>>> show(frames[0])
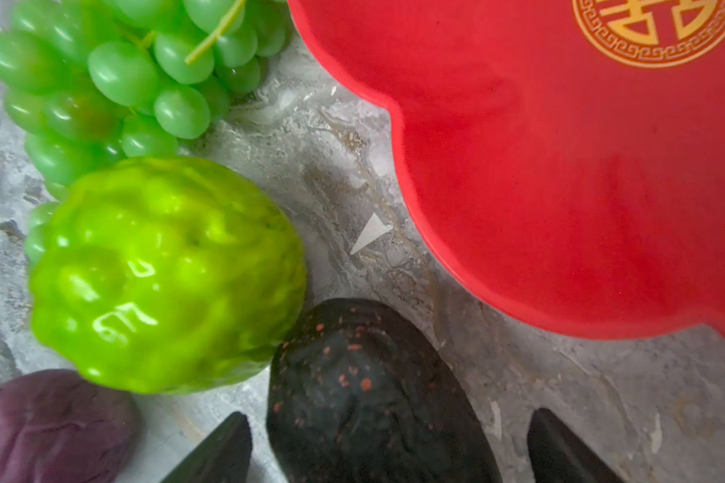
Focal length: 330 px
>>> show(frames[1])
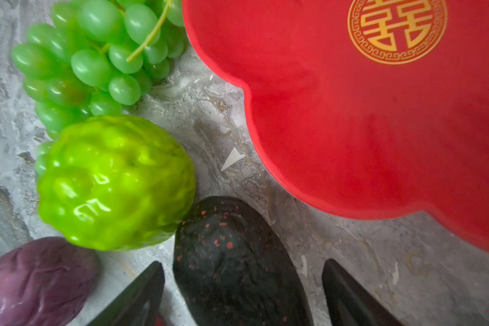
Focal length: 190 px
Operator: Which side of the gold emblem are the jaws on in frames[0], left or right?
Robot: left
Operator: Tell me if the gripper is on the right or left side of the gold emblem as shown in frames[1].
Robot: left
